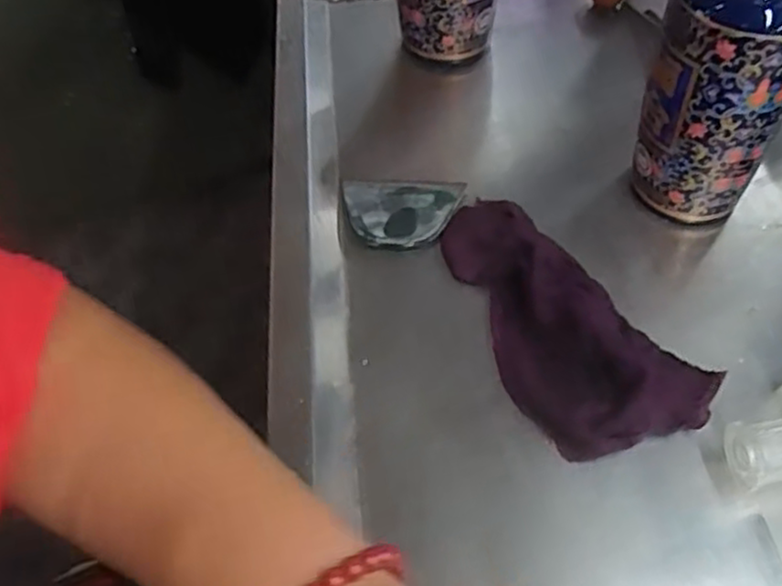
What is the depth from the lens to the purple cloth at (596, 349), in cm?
41.1
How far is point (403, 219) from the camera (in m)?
0.468
